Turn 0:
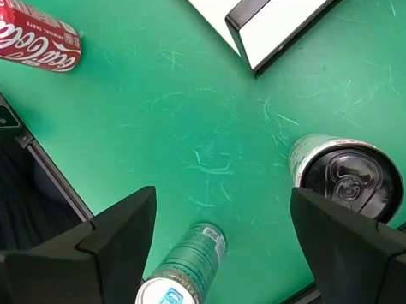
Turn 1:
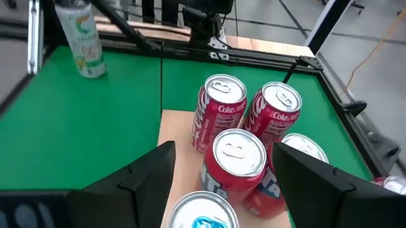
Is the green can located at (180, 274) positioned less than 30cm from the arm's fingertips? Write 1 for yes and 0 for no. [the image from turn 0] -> 1
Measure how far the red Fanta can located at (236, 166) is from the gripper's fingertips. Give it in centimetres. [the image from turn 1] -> about 9.0cm
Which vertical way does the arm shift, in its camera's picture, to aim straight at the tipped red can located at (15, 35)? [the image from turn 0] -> up
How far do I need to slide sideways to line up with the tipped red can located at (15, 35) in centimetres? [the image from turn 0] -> 19.7cm to the left
